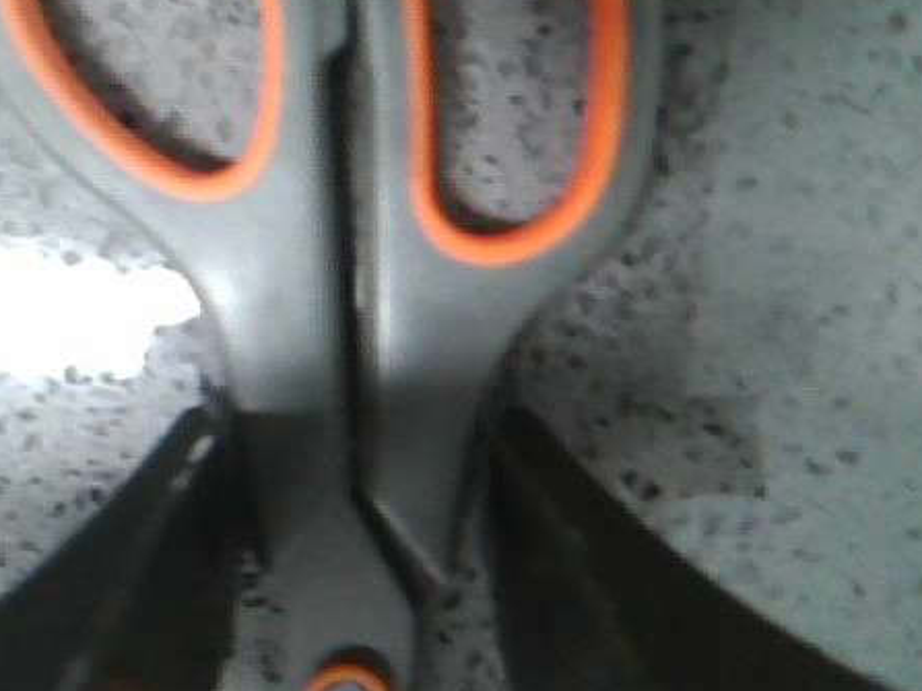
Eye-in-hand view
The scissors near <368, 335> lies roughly 2 centimetres from the fingertips.
